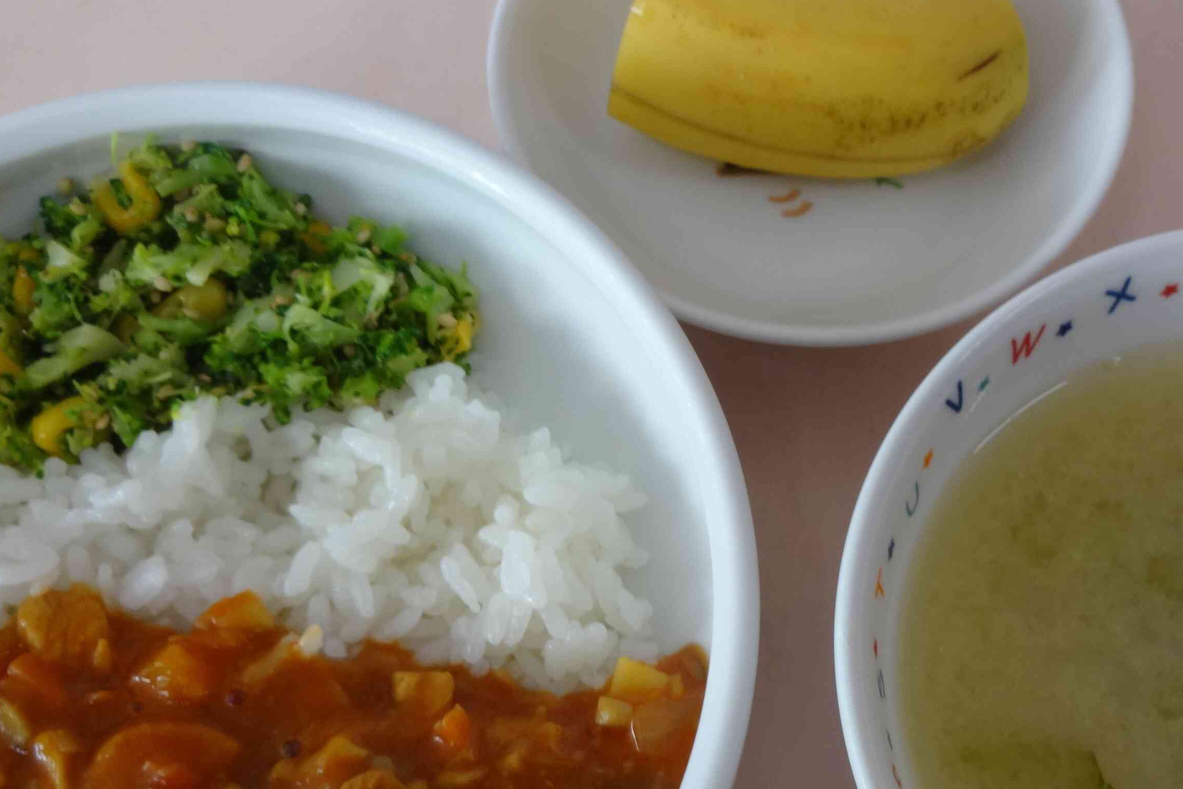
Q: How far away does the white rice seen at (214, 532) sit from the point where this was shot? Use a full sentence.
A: From the viewpoint of this photo, the white rice seen at (214, 532) is 24.2 centimetres away.
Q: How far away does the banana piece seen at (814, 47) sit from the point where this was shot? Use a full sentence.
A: From the viewpoint of this photo, the banana piece seen at (814, 47) is 25.4 centimetres away.
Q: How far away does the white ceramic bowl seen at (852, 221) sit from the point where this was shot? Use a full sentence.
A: From the viewpoint of this photo, the white ceramic bowl seen at (852, 221) is 26.9 centimetres away.
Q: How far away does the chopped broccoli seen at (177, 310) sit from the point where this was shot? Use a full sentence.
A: From the viewpoint of this photo, the chopped broccoli seen at (177, 310) is 24.0 centimetres away.
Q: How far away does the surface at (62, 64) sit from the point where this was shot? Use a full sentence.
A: From the viewpoint of this photo, the surface at (62, 64) is 28.8 centimetres away.
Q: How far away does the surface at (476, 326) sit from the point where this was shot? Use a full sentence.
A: From the viewpoint of this photo, the surface at (476, 326) is 24.8 centimetres away.
